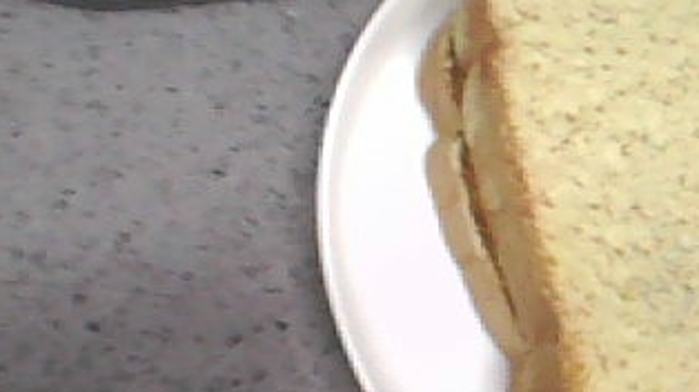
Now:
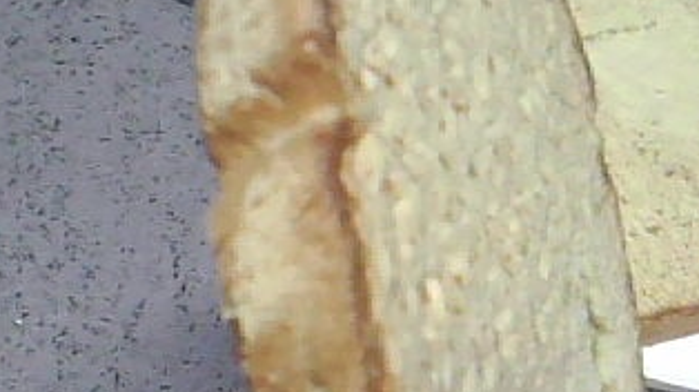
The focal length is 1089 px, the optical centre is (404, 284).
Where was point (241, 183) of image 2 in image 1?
moved
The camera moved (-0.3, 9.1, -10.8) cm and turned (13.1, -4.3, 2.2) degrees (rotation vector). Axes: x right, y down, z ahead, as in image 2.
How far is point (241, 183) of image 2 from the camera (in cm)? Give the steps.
Match in image 1: it moved, so can't triangulate
Depth ≈ 11.8 cm
